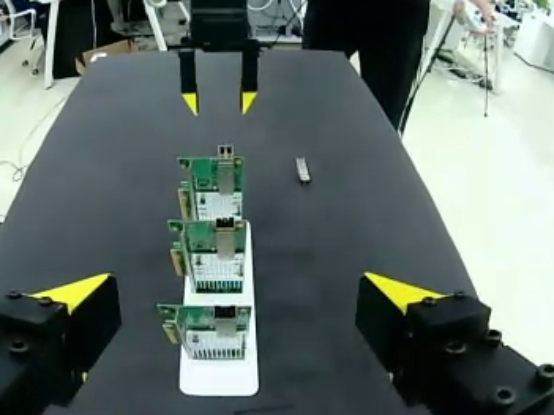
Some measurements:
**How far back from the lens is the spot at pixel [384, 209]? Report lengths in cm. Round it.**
~47 centimetres

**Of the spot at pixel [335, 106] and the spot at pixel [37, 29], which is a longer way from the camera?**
The spot at pixel [37, 29]

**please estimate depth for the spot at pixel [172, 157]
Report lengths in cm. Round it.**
~51 centimetres

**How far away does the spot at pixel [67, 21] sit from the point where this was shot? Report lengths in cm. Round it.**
~174 centimetres

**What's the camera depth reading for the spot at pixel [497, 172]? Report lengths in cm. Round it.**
~176 centimetres

